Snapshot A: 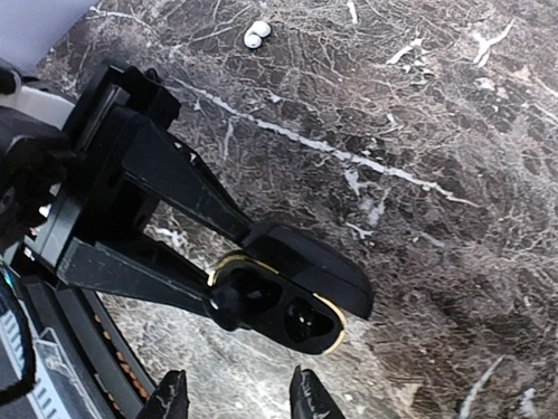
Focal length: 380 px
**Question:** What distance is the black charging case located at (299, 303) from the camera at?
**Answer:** 13.3cm.

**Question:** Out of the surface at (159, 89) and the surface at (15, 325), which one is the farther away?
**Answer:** The surface at (15, 325).

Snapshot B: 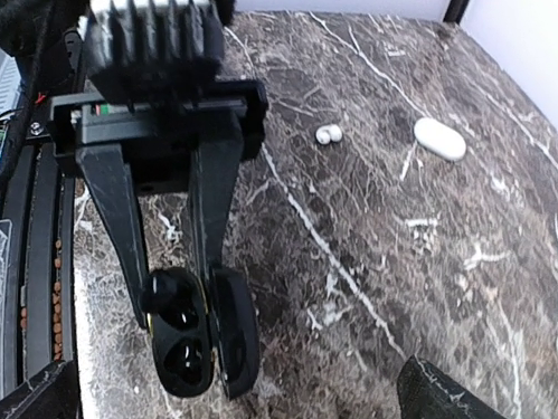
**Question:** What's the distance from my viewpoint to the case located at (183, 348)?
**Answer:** 13.6cm.

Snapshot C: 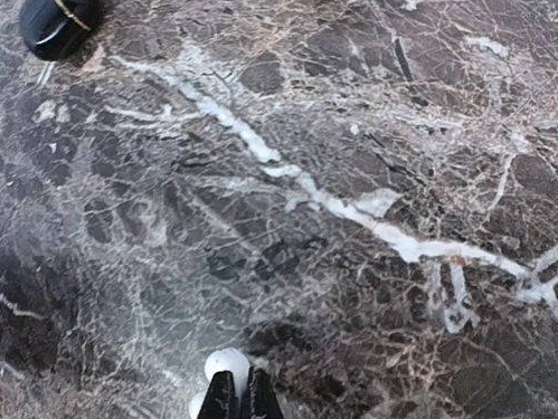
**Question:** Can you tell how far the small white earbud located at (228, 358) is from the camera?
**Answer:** 11.1cm.

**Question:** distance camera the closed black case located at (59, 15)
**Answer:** 13.8cm.

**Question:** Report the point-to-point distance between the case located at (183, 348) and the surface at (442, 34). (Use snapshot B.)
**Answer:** 72.3cm.

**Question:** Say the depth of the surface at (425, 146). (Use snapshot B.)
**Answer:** 42.1cm.

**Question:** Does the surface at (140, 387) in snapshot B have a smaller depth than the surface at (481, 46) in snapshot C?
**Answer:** No.

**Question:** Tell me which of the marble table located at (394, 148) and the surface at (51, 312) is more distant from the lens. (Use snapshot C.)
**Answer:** The surface at (51, 312).

